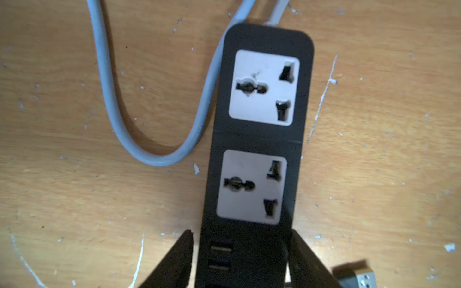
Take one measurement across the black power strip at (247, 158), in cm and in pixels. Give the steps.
Actual size ≈ 4.5 cm
Edge pixels: (210, 154), (299, 165)
Apparent size = √((299 − 210)² + (165 − 154)²) = 90 px
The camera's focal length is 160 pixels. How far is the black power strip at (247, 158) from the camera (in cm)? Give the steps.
Distance = focal length × actual size / apparent size = 160 × 4.5 / 90 = 8.0 cm
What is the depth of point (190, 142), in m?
0.11
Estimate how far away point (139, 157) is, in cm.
11.0
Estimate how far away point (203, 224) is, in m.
0.08
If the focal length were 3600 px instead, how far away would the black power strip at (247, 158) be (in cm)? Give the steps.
Distance = focal length × actual size / apparent size = 3600 × 4.5 / 90 = 180.0 cm
